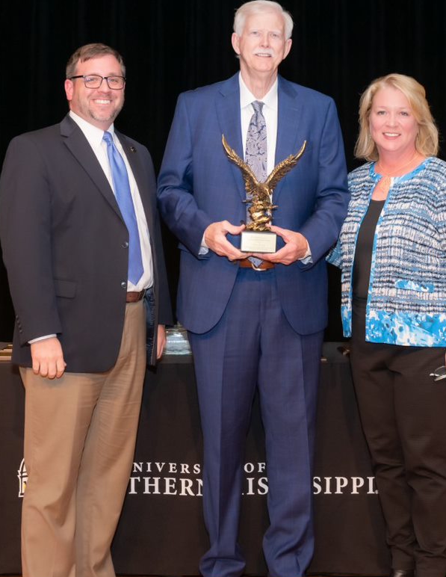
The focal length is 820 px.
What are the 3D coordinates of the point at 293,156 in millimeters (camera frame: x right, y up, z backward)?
(219, 407, -2544)

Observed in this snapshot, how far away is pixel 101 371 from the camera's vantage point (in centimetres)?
251

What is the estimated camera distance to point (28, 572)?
8.35ft

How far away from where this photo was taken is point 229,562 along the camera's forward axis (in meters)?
2.73

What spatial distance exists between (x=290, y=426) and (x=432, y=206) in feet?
2.74

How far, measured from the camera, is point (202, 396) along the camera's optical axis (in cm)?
268

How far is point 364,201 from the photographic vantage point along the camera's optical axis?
2.71 m

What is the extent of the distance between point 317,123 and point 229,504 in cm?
129

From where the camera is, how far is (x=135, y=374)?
2.66 meters

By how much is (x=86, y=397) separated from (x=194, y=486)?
66cm

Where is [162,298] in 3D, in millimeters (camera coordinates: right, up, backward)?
(-205, -34, -2791)

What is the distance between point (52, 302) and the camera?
243 cm

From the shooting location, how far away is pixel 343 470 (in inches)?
116

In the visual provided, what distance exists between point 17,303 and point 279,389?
34.1 inches

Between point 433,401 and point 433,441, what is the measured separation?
0.13m

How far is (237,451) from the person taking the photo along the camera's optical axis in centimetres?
270

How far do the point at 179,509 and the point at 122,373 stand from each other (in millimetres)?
654

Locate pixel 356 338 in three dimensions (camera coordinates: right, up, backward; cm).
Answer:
(44, -17, -269)
